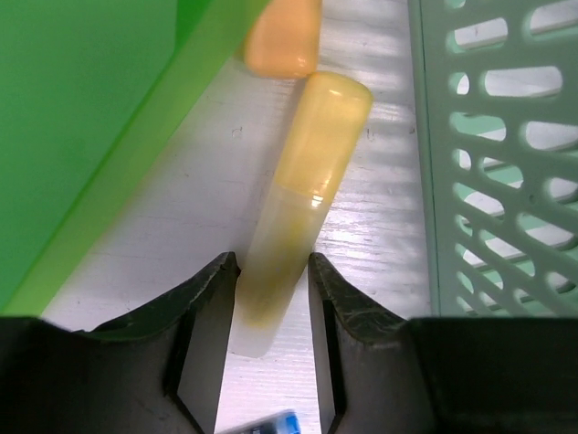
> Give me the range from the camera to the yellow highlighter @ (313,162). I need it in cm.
12.6 cm, roughly.
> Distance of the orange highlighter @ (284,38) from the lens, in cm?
10.9 cm, roughly.
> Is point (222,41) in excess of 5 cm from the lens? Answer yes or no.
yes
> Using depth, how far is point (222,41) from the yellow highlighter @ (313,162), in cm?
Just about 5.0 cm.
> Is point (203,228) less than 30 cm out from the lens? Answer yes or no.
yes
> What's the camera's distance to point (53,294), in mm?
Depth: 144 mm.
